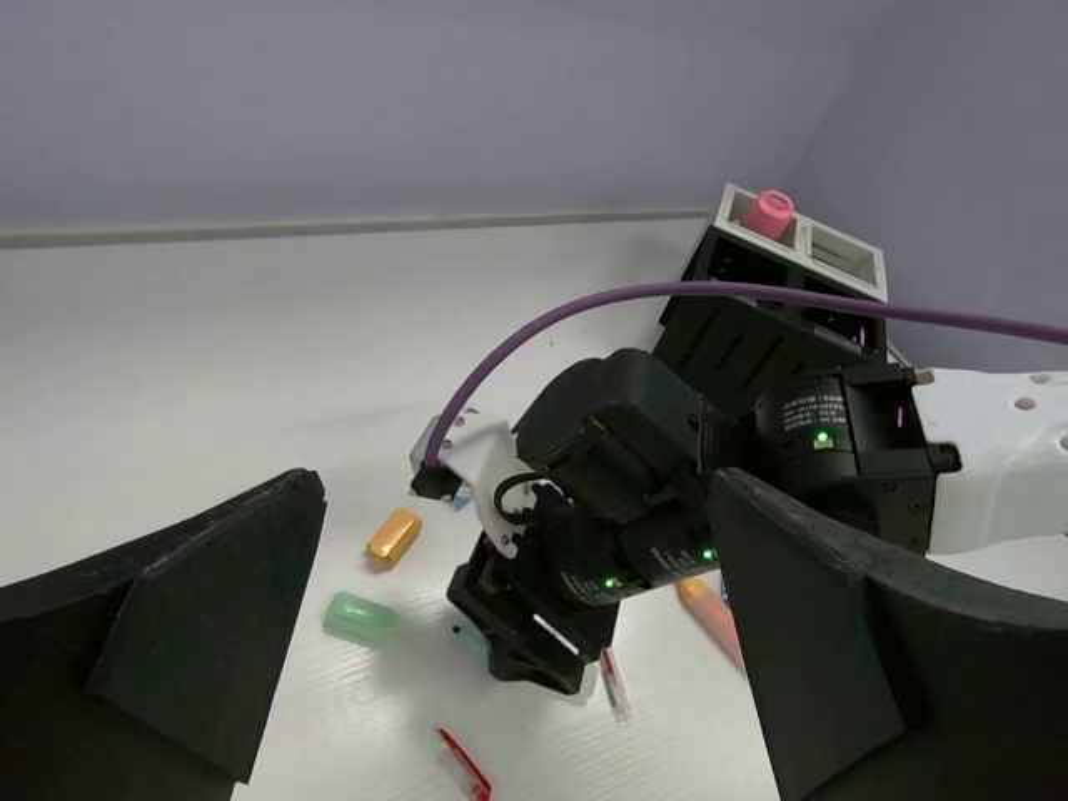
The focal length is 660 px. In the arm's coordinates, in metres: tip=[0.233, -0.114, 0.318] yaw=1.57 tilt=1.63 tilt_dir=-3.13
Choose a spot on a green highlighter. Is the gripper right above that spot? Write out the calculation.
Green highlighter: pixel (357, 618)
Going straight down, the gripper lands at: (388, 793)
Gap right in the picture: about -0.034 m
Gap up in the picture: about 0.095 m
Picture right, in the arm's axes = (cos(yaw), sin(yaw)) = (cos(1.57), sin(1.57)) = (0.001, 1.000)
Picture up, in the arm's axes = (-sin(yaw), cos(yaw)) = (-1.000, 0.001)
Move = gap right * picture right + gap up * picture up = -0.034 * (0.001, 1.000) + 0.095 * (-1.000, 0.001) = (-0.095, -0.034) m
Target = tip + move = (0.233, -0.114) + (-0.095, -0.034) = (0.138, -0.148) m
Distance to move = sqrt((-0.095)^2 + (-0.034)^2) = 0.101 m
Lined up (within 0.02 m)? 0.101 >= 0.02, so no
